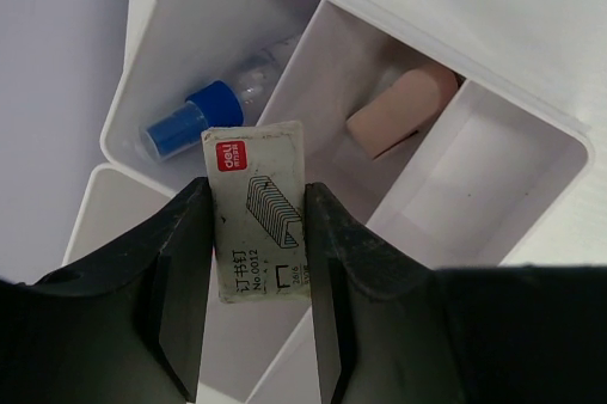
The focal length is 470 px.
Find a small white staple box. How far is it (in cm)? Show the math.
Location: (253, 165)
Edge pixels: (252, 127), (263, 299)
Size in pixels = √((263 − 252)² + (299 − 127)²) = 172 px
True size ≈ 5.1 cm
Depth = focal length × true size ÷ size in pixels = 470 × 5.1 ÷ 172 = 13.9 cm
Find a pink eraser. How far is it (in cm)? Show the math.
Location: (402, 111)
Edge pixels: (388, 86), (423, 129)
Size in pixels = √((423 − 388)² + (129 − 86)²) = 55 px
True size ≈ 2.4 cm
Depth = focal length × true size ÷ size in pixels = 470 × 2.4 ÷ 55 = 20.5 cm
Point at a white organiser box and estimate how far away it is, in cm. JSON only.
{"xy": [479, 171], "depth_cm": 23.6}
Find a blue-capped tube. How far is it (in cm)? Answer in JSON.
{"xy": [198, 114], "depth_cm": 19.6}
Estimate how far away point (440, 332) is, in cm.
3.8
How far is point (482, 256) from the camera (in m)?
0.237
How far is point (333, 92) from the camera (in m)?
0.205
